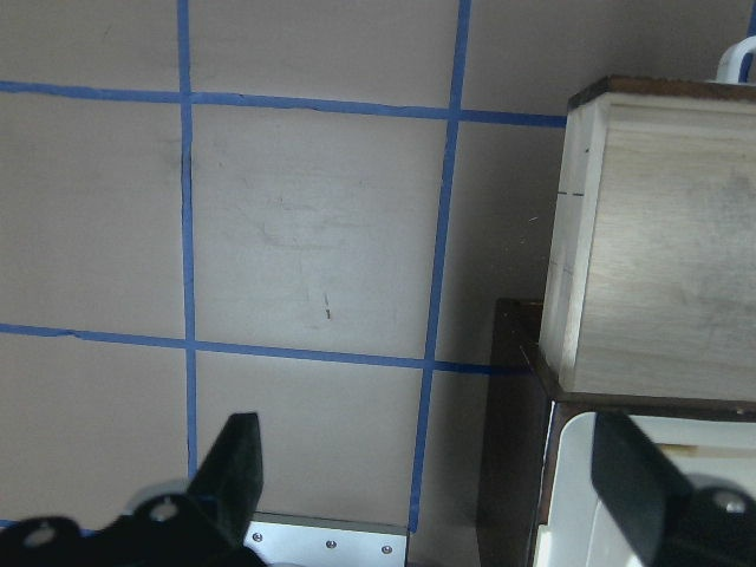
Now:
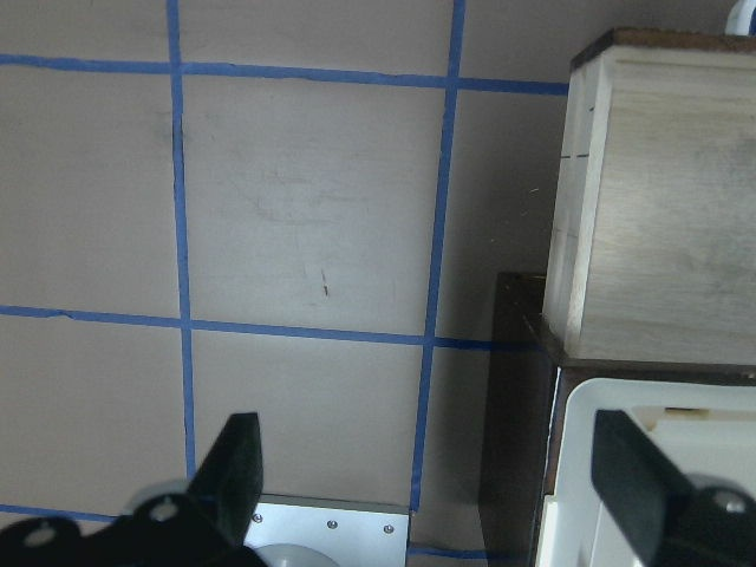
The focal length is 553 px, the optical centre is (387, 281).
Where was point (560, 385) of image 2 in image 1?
[554, 418]
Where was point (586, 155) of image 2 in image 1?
[581, 194]
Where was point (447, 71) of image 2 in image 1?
[448, 103]
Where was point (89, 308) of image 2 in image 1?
[96, 328]
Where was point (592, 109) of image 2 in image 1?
[587, 150]
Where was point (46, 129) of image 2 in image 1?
[58, 154]
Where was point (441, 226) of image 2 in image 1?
[441, 252]
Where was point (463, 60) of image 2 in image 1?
[465, 93]
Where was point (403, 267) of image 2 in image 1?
[404, 292]
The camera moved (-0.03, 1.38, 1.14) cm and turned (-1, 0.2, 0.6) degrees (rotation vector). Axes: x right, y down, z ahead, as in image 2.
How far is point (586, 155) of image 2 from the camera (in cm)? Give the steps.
In image 1: (581, 194)
Lens distortion: small
With the camera's turn undone = (581, 194) rotated by (1, -0.2, -0.6) degrees = (578, 182)
Shift in y = 182 - 155 = 27 px
Pixels from centre = 182 - 281 = -99 px
Depth = (focal length * move down - pixels from centre * move ahead) / shift = (553 * 1.38 - (-99) * 1.14) / 27 = (763.14 - (-112.86)) / 27 = 876 / 27 = 32.4 cm
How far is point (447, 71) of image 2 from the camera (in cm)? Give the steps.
In image 1: (448, 103)
Lens distortion: small
With the camera's turn undone = (448, 103) rotated by (1, -0.2, -0.6) degrees = (444, 92)
Shift in y = 92 - 71 = 21 px
Pixels from centre = 92 - 281 = -189 px
Depth = (focal length * move down - pixels from centre * move ahead) / shift = (553 * 1.38 - (-189) * 1.14) / 21 = (763.14 - (-215.46)) / 21 = 978.6 / 21 = 46.6 cm
